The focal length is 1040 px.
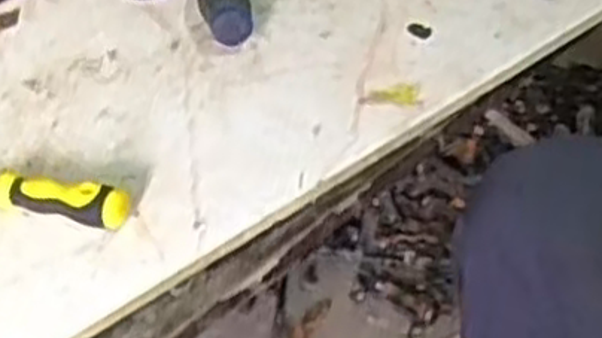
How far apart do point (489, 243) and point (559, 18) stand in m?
0.17

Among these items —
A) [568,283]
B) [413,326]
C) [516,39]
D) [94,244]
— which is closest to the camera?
[568,283]

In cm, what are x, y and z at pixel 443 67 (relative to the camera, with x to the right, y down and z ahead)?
(8.1, -5.8, 59.0)

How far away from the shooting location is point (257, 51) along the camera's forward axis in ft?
2.07

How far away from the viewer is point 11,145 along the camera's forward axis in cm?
60.3

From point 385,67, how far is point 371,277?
1.527ft

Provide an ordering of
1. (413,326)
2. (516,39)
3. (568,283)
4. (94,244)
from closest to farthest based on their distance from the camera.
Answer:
(568,283), (94,244), (516,39), (413,326)

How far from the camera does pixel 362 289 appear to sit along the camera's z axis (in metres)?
1.03

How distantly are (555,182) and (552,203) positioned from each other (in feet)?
0.04

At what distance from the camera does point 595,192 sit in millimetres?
474

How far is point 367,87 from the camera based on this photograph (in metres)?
0.59

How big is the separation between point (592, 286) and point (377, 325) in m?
0.56

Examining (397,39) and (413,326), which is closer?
(397,39)

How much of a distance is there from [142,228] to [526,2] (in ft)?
0.85

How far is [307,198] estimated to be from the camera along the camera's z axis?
0.54 meters

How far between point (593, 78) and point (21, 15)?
645 millimetres

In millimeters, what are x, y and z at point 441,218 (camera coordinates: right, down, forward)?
(143, 50, 1056)

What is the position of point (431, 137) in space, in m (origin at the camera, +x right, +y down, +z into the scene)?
(0.071, -0.017, 0.566)

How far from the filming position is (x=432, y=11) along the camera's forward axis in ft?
2.06

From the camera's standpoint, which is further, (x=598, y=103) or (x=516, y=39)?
(x=598, y=103)

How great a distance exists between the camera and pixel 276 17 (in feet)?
2.14

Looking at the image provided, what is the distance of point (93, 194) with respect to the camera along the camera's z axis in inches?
20.96

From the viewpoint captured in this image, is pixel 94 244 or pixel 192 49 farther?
pixel 192 49
